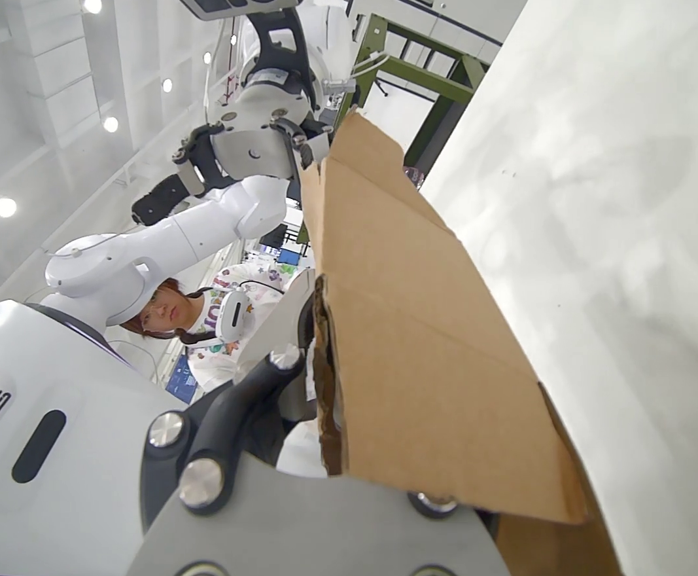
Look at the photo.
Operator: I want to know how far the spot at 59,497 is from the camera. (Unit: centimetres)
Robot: I'd estimate 28.2 centimetres.
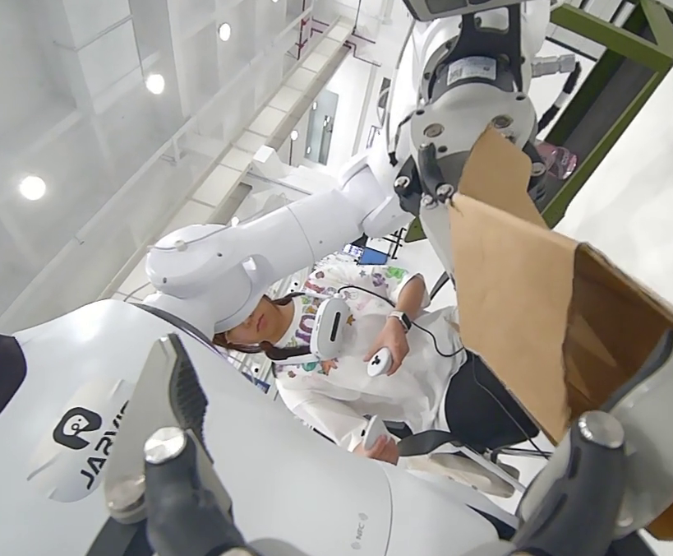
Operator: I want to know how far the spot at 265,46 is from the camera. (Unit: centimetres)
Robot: I'd estimate 613.6 centimetres.
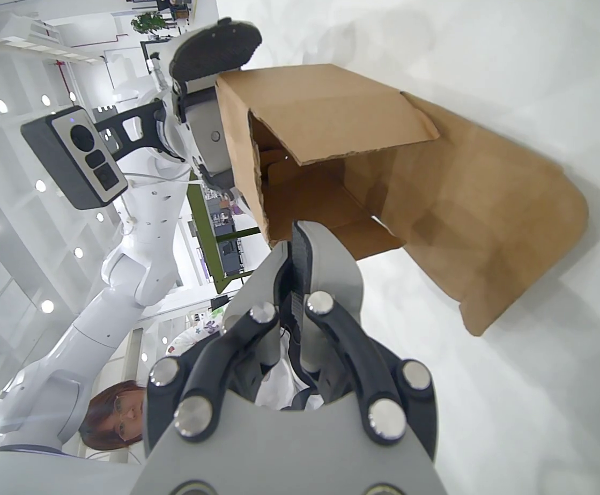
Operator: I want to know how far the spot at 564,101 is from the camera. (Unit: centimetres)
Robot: I'd estimate 6.5 centimetres.
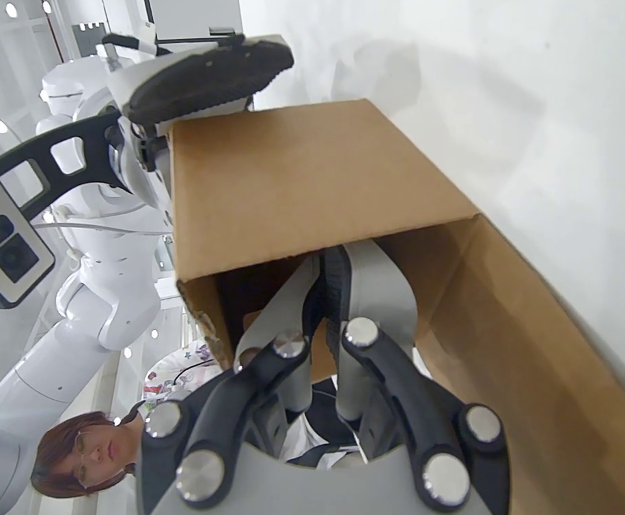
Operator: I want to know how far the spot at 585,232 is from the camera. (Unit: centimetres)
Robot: I'd estimate 5.8 centimetres.
